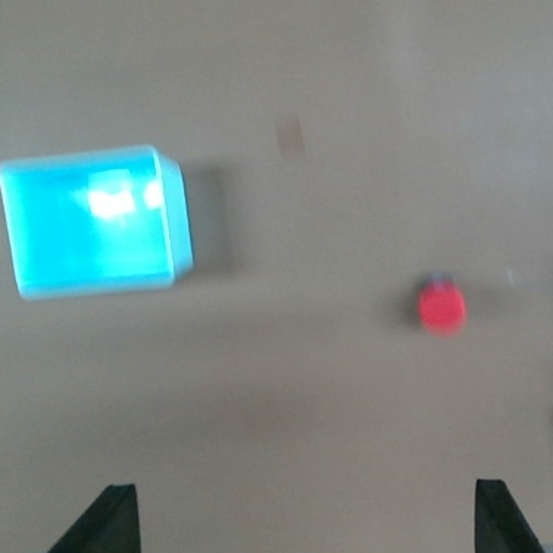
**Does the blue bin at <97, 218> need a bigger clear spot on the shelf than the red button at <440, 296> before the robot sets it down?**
yes

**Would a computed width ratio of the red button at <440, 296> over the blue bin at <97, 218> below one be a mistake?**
no

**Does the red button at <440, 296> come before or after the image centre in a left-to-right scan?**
after

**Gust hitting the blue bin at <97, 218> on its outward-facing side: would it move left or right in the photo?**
right

